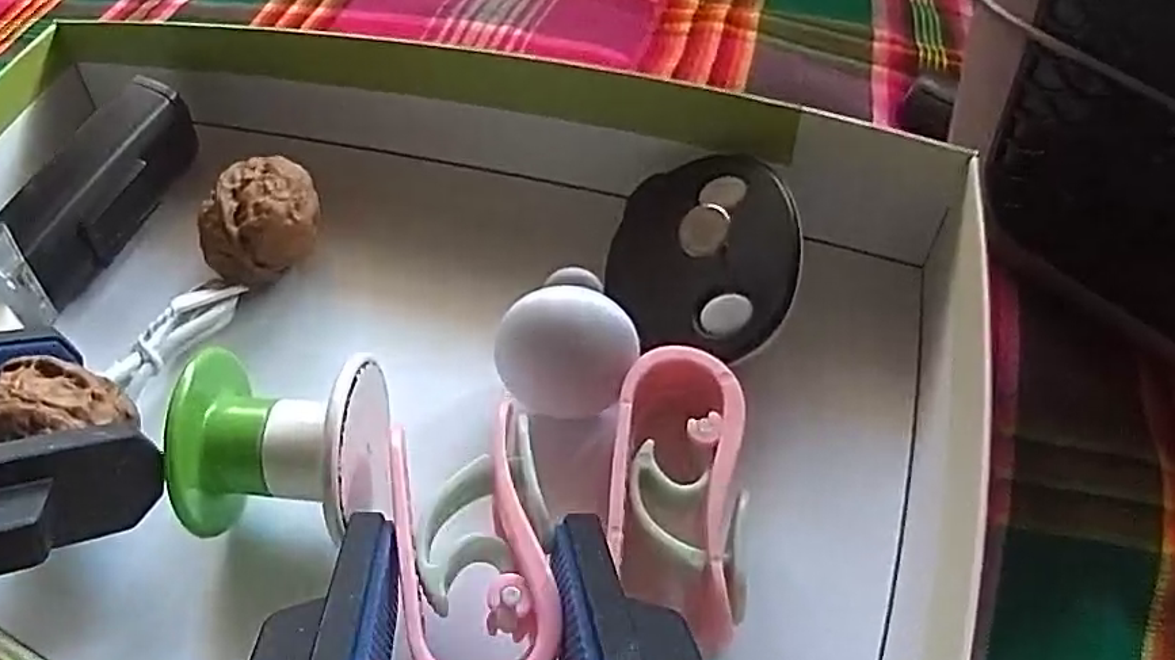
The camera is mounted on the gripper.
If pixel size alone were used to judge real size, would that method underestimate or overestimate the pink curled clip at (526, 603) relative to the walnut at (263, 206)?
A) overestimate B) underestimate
A
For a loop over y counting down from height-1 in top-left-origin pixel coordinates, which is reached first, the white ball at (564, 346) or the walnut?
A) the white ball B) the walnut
A
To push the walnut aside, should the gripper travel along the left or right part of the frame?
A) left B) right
A
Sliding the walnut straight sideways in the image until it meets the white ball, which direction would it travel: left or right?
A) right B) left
A
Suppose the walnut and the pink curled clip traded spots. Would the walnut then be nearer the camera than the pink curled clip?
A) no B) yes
B
